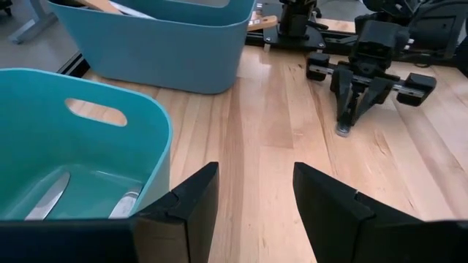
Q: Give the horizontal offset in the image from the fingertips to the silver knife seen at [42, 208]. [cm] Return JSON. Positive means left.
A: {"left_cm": 20.1}
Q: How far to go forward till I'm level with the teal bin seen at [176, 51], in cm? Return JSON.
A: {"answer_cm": 23.1}
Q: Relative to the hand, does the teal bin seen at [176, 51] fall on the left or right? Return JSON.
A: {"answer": "left"}
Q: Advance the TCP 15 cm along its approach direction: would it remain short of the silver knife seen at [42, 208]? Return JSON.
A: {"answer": false}
